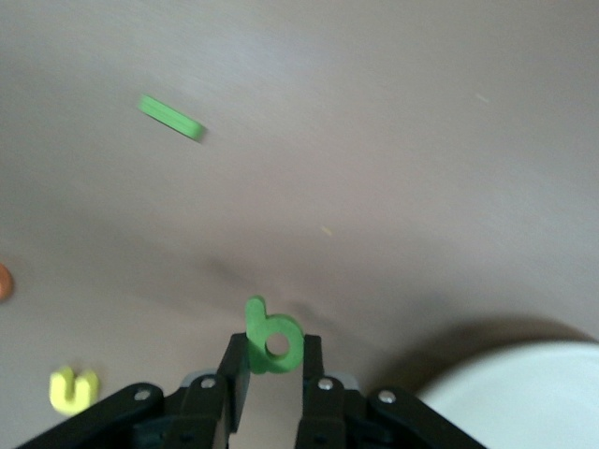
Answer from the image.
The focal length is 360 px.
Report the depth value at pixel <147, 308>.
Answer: ~20.7 centimetres
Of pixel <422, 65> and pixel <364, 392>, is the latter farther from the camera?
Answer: Yes
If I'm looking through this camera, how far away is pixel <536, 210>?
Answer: ~19.3 centimetres
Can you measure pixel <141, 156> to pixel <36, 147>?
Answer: ~5.7 centimetres
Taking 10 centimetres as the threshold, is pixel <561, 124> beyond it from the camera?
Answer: Yes
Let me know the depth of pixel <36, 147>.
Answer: ~19.2 centimetres
